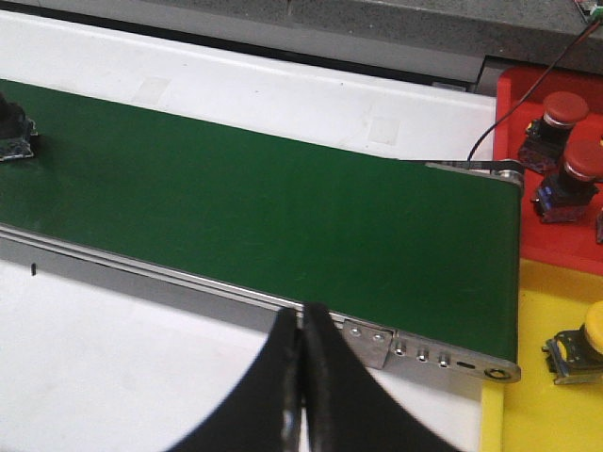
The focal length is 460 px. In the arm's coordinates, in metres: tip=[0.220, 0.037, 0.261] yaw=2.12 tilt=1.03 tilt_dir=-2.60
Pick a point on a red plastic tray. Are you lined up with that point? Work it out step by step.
Red plastic tray: pixel (568, 245)
Spot straight below the gripper: below the image
Error right in the image ≈ 0.233 m
Error up in the image ≈ 0.188 m
Image right, in the arm's axes = (cos(yaw), sin(yaw)) = (cos(2.12), sin(2.12)) = (-0.522, 0.853)
Image up, in the arm's axes = (-sin(yaw), cos(yaw)) = (-0.853, -0.522)
Move = error right × image right + error up × image up = 0.233 × (-0.522, 0.853) + 0.188 × (-0.853, -0.522) = (-0.282, 0.101) m
New position = tip + move = (0.220, 0.037) + (-0.282, 0.101) = (-0.062, 0.138) m
Length of the move = √((-0.282)² + 0.101²) = 0.300 m
Lined up (within 0.02 m)? 0.300 ≥ 0.02, so no
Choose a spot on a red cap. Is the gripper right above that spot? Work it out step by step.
Red cap: pixel (566, 107)
Spot straight below the gripper: below the image
Error right in the image ≈ 0.232 m
Error up in the image ≈ 0.280 m
Image right, in the arm's axes = (cos(yaw), sin(yaw)) = (cos(2.12), sin(2.12)) = (-0.522, 0.853)
Image up, in the arm's axes = (-sin(yaw), cos(yaw)) = (-0.853, -0.522)
Move = error right × image right + error up × image up = 0.232 × (-0.522, 0.853) + 0.280 × (-0.853, -0.522) = (-0.360, 0.052) m
New position = tip + move = (0.220, 0.037) + (-0.360, 0.052) = (-0.140, 0.089) m
Length of the move = √((-0.360)² + 0.052²) = 0.364 m
Lined up (within 0.02 m)? 0.364 ≥ 0.02, so no
